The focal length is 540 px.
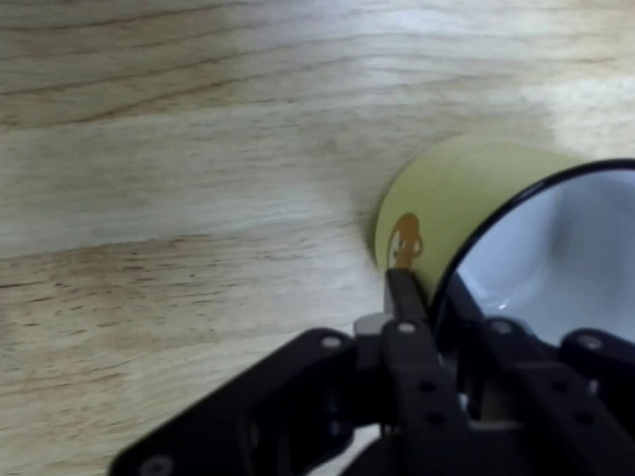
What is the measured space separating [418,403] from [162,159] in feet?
0.534

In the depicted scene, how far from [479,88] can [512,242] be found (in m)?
0.065

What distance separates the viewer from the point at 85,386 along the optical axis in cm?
24.5

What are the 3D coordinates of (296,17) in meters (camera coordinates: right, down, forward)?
(-0.008, -0.085, 0.209)

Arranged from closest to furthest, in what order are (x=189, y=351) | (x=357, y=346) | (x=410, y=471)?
1. (x=410, y=471)
2. (x=357, y=346)
3. (x=189, y=351)

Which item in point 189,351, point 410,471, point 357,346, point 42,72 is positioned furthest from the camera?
point 189,351

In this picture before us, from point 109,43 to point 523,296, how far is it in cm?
19.6

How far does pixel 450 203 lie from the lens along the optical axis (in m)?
0.163

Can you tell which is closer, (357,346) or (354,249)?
(357,346)

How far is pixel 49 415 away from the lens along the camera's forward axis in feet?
0.814

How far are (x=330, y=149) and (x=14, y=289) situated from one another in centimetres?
14.7

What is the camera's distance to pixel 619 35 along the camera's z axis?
0.711 feet

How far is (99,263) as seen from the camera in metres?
0.231

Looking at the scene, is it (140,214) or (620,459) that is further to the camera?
(140,214)

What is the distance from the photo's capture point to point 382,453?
90 mm

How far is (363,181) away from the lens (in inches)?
8.94

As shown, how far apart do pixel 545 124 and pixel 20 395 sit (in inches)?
10.20

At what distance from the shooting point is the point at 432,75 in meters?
0.217

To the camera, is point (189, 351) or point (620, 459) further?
point (189, 351)

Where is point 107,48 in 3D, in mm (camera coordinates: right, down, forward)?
(-80, -73, 209)

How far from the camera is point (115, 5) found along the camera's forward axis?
0.671 feet

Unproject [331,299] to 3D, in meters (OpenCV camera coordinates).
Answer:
(0.006, 0.027, 0.241)

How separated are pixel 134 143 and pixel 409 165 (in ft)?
0.368
